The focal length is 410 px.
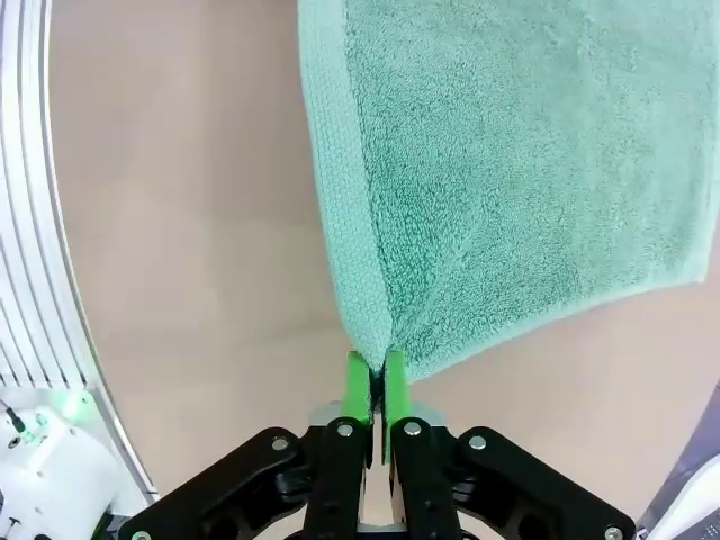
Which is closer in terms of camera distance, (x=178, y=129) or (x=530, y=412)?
(x=178, y=129)

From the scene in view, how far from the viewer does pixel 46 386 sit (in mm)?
374

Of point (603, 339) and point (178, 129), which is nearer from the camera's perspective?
point (178, 129)

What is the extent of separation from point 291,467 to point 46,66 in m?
0.235

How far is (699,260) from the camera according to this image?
0.231 m

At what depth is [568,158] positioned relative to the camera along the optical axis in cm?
19.3

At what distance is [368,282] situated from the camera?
138mm

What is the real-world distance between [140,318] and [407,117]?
0.186 m

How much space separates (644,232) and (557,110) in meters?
0.103

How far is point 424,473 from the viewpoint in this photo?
88 mm

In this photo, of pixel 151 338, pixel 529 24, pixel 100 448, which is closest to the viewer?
pixel 529 24

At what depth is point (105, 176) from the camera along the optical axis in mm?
185

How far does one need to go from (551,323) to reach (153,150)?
0.265 metres

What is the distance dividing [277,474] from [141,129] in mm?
178

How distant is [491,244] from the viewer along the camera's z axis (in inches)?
8.08

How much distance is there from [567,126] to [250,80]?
0.164 m

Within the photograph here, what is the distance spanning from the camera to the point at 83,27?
0.151 meters

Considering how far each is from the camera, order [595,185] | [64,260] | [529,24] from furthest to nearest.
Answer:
1. [64,260]
2. [595,185]
3. [529,24]

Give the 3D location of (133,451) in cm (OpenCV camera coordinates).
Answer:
(-29.0, 21.8, 43.1)

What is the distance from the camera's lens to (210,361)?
235mm

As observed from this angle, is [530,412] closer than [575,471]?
Yes

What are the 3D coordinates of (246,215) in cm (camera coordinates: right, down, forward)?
(-5.9, -3.3, 20.5)

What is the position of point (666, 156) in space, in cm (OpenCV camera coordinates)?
(19.3, -7.8, 20.0)
